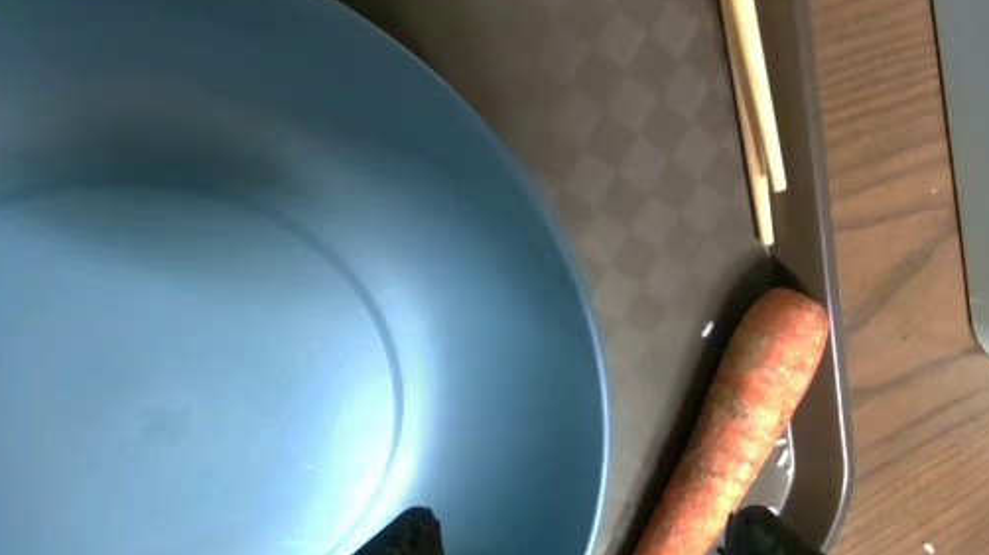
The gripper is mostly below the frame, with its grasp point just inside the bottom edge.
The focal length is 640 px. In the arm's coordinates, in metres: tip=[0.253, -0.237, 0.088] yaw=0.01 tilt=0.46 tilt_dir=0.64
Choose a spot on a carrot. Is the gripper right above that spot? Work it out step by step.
Carrot: at (769, 363)
Spot straight below the gripper: (460, 381)
Gap right in the picture ≈ 0.089 m
Gap up in the picture ≈ 0.001 m
Picture right, in the arm's axes = (cos(yaw), sin(yaw)) = (cos(0.01), sin(0.01)) = (1.000, 0.010)
Picture up, in the arm's axes = (-sin(yaw), cos(yaw)) = (-0.010, 1.000)
Move = gap right × picture right + gap up × picture up = 0.089 × (1.000, 0.010) + 0.001 × (-0.010, 1.000) = (0.089, 0.002) m
New position = tip + move = (0.253, -0.237) + (0.089, 0.002) = (0.342, -0.235) m
Distance to move = √(0.089² + 0.002²) = 0.089 m
Lined up (within 0.02 m)? 0.089 ≥ 0.02, so no
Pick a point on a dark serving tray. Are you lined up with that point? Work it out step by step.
Dark serving tray: at (572, 44)
Spot straight below the gripper: (460, 381)
Gap right in the picture ≈ 0.035 m
Gap up in the picture ≈ 0.091 m
Picture right, in the arm's axes = (cos(yaw), sin(yaw)) = (cos(0.01), sin(0.01)) = (1.000, 0.010)
Picture up, in the arm's axes = (-sin(yaw), cos(yaw)) = (-0.010, 1.000)
Move = gap right × picture right + gap up × picture up = 0.035 × (1.000, 0.010) + 0.091 × (-0.010, 1.000) = (0.034, 0.091) m
New position = tip + move = (0.253, -0.237) + (0.034, 0.091) = (0.287, -0.146) m
Distance to move = √(0.034² + 0.091²) = 0.097 m
Lined up (within 0.02 m)? 0.097 ≥ 0.02, so no
